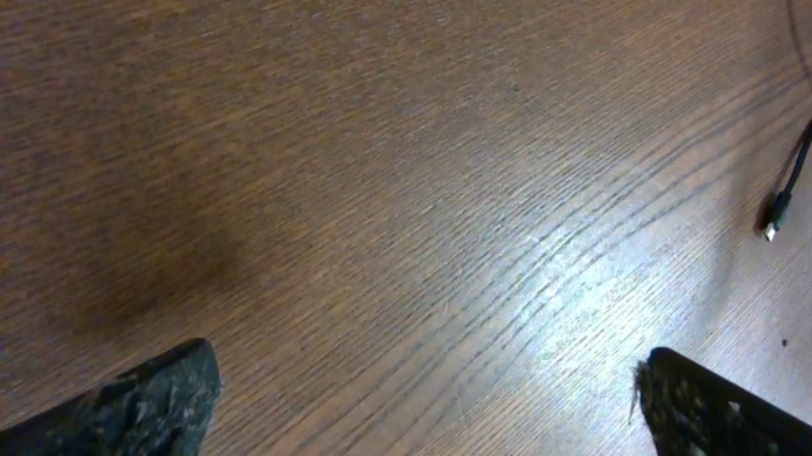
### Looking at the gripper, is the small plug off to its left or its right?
Right.

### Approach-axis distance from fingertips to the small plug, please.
Roughly 5.7 in.

